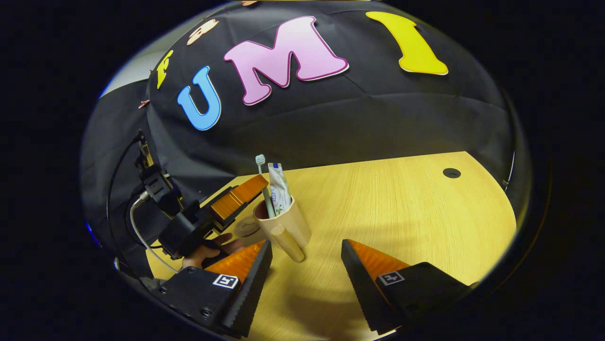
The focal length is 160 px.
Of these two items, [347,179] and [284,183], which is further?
[347,179]

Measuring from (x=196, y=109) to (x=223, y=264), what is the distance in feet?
2.413

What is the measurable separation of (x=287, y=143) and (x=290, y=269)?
17.82 inches

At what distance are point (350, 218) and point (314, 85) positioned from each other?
1.290 ft

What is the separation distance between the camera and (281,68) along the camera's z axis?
1.116 feet

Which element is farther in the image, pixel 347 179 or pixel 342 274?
pixel 347 179

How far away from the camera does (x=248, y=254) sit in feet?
0.355

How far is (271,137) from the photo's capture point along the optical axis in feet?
1.760

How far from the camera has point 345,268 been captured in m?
0.174

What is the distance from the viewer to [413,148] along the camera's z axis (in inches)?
15.26

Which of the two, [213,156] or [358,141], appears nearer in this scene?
[358,141]

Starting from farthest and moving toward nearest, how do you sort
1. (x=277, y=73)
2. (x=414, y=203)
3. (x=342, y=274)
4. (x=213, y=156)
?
(x=213, y=156)
(x=277, y=73)
(x=414, y=203)
(x=342, y=274)

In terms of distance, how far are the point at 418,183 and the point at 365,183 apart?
14.5 cm

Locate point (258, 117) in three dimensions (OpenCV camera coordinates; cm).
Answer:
(-15.8, -22.9, 48.3)

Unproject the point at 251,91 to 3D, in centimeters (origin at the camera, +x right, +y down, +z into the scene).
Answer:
(-17.1, -31.2, 41.4)

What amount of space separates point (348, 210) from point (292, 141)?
33.8 cm

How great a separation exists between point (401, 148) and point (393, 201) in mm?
245

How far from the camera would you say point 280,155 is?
58.9cm

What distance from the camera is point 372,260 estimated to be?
9.1 cm

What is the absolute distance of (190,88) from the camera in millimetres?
436

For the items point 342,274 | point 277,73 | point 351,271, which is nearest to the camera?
point 351,271

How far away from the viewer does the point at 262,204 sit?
0.268 m

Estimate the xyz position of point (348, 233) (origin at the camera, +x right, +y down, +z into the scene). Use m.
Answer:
(0.080, 0.119, 0.246)
